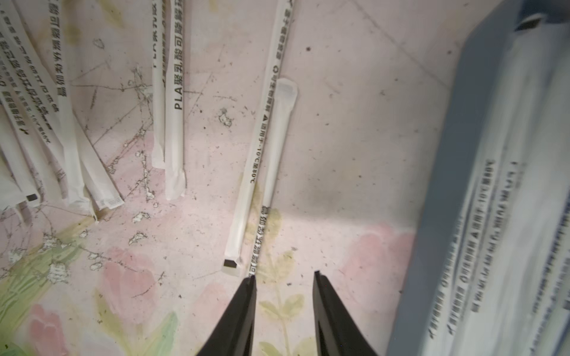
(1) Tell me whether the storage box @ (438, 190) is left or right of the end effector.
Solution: right
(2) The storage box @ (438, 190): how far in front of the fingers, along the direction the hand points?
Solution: about 5 cm
